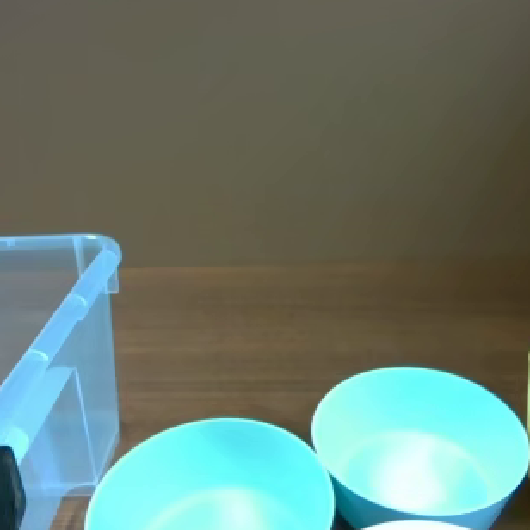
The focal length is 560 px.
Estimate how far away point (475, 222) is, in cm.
63.5
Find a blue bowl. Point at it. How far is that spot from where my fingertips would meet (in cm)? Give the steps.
Where the fingertips would meet: pixel (301, 476), depth ~ 9.5 cm
Blue bowl: pixel (210, 513), depth ~ 31.6 cm
Forward = object depth - fingertip depth = 31.6 - 9.5 = 22.1 cm
Right of the fingertips ~ -5.2 cm
Down from the fingertips ~ 10.3 cm
Straight-line distance = sqrt(forward**2 + right**2 + down**2) = sqrt(22.1**2 + (-5.2)**2 + 10.3**2) = 24.9 cm
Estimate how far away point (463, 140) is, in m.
0.59
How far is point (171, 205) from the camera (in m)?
0.61
